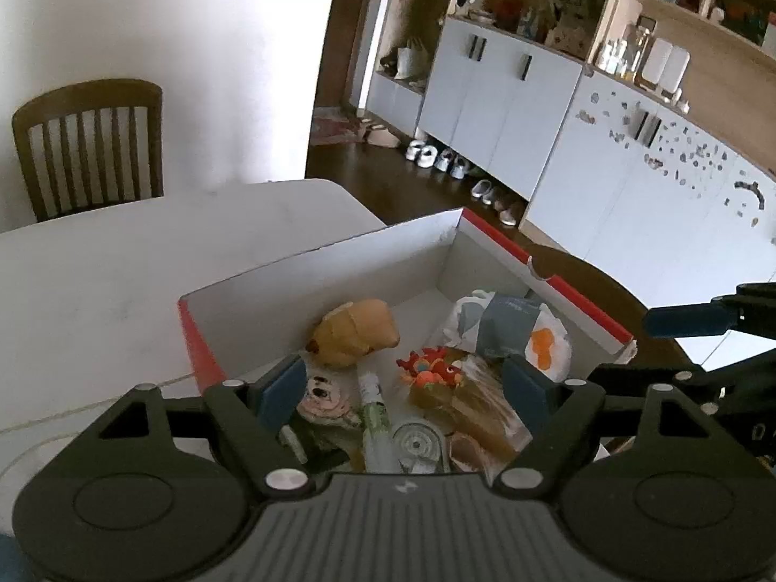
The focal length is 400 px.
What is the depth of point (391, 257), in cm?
35.9
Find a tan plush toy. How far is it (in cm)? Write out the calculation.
Position in the image: (356, 332)
Opposite edges: (336, 307), (363, 357)
Size in pixels = sqrt((363 - 336)**2 + (357 - 307)**2) = 57 px
Real size ~ 4.7 cm
Distance from the camera = focal length * real size / size in pixels = 400 * 4.7 / 57 = 33.0 cm
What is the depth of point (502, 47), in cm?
189.8
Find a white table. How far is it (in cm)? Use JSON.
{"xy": [88, 284], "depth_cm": 33.5}
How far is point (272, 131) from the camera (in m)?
1.187
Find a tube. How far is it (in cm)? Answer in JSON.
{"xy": [374, 412], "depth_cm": 28.4}
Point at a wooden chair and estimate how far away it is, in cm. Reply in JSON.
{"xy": [91, 145], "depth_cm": 79.9}
